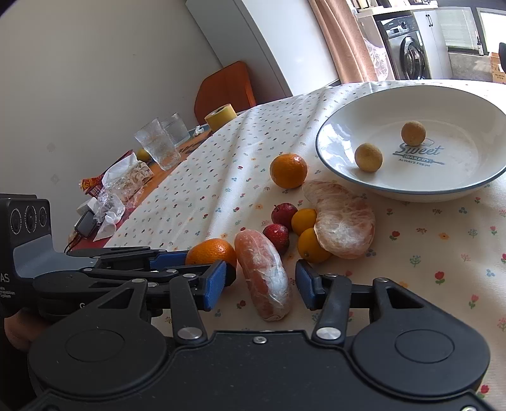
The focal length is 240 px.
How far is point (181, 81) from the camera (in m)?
1.19
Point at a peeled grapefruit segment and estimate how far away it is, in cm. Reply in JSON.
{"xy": [266, 272], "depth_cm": 14.2}
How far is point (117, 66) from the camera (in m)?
0.97
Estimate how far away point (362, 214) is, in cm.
15.1
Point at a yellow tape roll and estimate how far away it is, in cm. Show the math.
Position in the image: (220, 116)
Endpoints: (208, 125), (233, 108)
Size in pixels = sqrt((233 - 208)^2 + (125 - 108)^2) = 30 px
Physical size ≈ 7.7 cm
Depth = focal length * physical size / size in pixels = 240 * 7.7 / 30 = 61.6 cm
